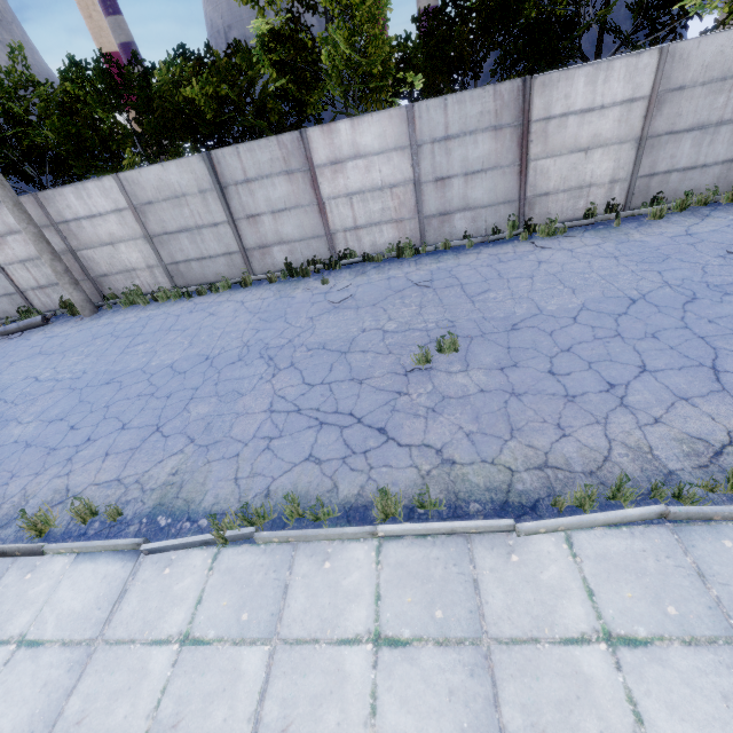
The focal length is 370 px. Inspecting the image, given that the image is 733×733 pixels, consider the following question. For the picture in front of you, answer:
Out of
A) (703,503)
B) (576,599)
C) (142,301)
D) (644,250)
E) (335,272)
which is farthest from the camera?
(142,301)

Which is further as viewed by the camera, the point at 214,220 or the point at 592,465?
the point at 214,220

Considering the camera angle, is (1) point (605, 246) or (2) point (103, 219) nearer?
(1) point (605, 246)

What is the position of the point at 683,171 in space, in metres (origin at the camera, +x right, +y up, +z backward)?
(8.58, 5.29, -9.93)

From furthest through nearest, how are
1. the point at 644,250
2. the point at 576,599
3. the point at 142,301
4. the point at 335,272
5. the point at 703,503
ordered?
the point at 142,301
the point at 335,272
the point at 644,250
the point at 703,503
the point at 576,599

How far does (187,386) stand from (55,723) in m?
5.23

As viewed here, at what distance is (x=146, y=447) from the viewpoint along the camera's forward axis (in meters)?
6.34

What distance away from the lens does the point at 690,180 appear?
1005cm

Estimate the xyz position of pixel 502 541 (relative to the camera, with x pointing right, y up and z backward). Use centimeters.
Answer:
(145, -187, -393)

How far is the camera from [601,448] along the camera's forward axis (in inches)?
181

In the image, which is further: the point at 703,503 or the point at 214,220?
the point at 214,220

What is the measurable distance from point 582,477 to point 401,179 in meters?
9.24

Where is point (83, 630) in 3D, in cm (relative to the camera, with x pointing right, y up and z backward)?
(-311, -289, -402)

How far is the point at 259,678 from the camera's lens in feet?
11.0

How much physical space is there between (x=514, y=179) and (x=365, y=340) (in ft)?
22.3

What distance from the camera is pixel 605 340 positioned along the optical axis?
624cm

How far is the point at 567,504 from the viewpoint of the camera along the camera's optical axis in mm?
4090

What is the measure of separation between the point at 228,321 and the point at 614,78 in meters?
11.2

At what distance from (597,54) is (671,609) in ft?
62.1

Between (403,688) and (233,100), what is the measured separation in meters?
15.3

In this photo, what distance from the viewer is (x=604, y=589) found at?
3.40 m

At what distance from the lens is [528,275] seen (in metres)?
8.68

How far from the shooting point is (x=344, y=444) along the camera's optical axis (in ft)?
18.0
